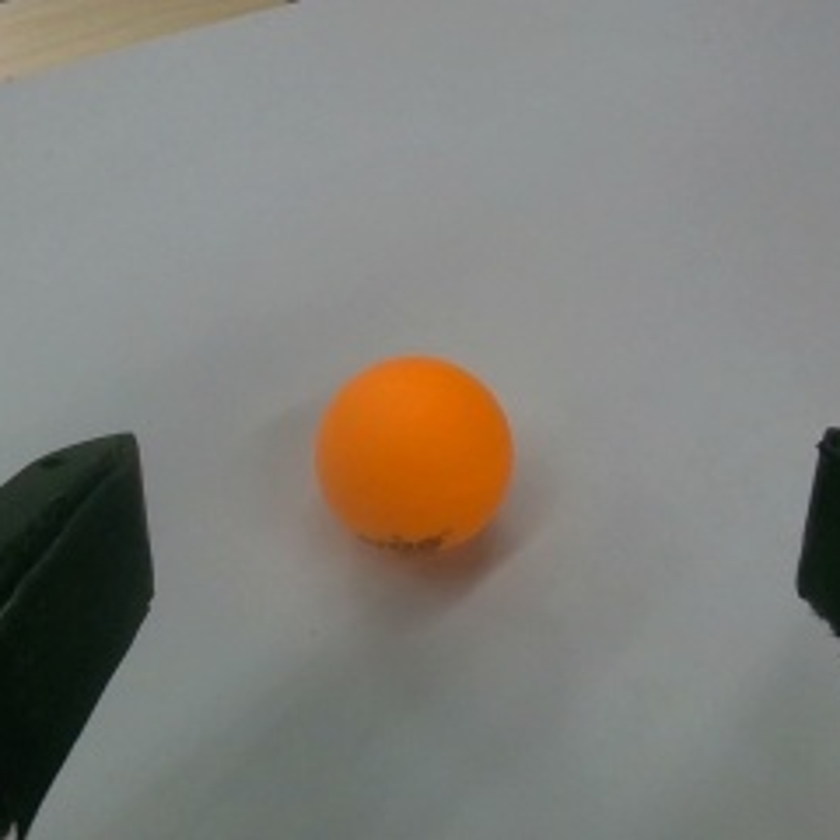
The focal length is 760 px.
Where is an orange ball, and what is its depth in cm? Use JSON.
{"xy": [411, 435], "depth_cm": 14.1}
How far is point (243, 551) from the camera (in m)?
0.16
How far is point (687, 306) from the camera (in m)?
0.22
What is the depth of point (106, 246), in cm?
21.7
